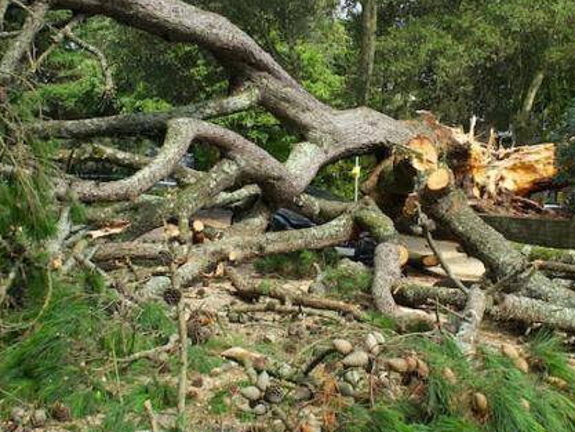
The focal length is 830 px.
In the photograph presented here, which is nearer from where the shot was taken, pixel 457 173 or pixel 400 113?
pixel 457 173

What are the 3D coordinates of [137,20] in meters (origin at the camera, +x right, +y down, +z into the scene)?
(-1.36, -1.78, 7.63)

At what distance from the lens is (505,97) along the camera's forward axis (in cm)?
2125

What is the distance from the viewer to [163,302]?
4776 millimetres

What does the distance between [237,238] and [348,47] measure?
14.6 meters

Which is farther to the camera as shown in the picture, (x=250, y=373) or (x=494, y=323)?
(x=494, y=323)

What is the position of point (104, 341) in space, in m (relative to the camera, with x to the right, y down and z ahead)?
(-0.83, 0.57, 3.94)

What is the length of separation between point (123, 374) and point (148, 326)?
45cm

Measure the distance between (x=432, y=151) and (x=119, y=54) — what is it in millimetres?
11954

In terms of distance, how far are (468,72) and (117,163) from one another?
13.9 m

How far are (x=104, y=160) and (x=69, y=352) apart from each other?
13.1 feet

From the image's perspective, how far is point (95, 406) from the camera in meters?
3.34

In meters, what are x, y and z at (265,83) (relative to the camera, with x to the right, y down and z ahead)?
(-0.22, -1.36, 8.56)

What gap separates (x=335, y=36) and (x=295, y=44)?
2.08m

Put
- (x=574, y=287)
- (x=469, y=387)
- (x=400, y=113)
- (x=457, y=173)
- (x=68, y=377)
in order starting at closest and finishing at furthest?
(x=469, y=387)
(x=68, y=377)
(x=574, y=287)
(x=457, y=173)
(x=400, y=113)

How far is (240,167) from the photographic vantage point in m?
7.68

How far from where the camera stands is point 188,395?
3.63 metres

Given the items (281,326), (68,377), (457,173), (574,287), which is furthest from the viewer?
(457,173)

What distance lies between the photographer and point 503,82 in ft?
69.6

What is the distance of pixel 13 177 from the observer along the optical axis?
418 centimetres

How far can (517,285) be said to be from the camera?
6.52 m

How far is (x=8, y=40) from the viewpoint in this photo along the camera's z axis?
6.85m

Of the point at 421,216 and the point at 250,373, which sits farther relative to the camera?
the point at 421,216
